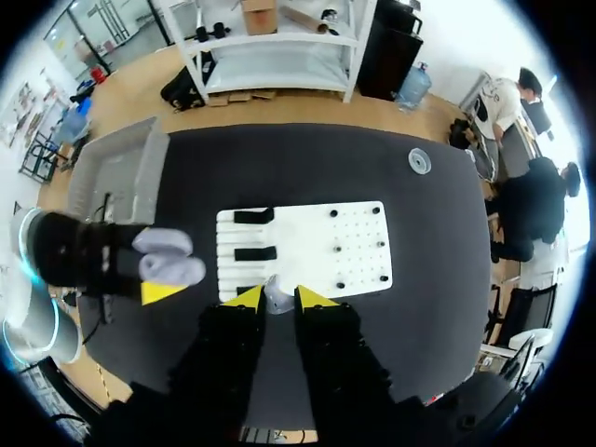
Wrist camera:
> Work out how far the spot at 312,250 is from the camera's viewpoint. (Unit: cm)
31.3 centimeters
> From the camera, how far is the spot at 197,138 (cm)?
38.0 centimeters
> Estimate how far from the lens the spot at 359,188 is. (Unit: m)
0.344 meters
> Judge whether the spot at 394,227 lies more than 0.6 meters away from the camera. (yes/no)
No
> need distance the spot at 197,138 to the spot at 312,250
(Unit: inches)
13.3 inches
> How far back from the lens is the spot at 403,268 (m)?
0.307 meters
